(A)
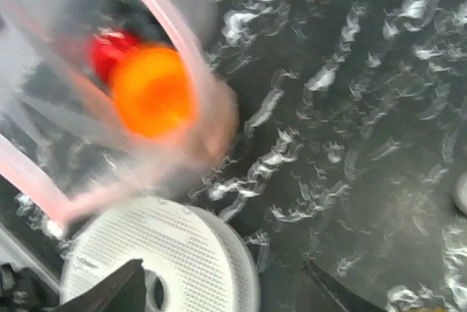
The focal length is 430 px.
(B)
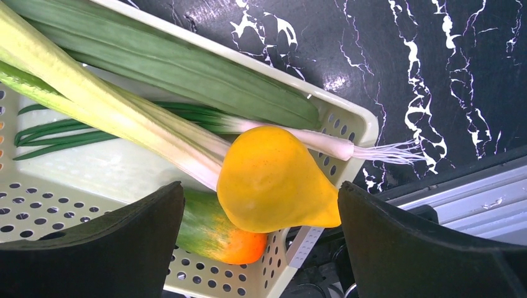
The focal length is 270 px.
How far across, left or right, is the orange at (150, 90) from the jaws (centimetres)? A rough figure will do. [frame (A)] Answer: 6 centimeters to the left
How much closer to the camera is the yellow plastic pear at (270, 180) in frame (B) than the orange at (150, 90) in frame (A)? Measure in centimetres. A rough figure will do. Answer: 21 centimeters
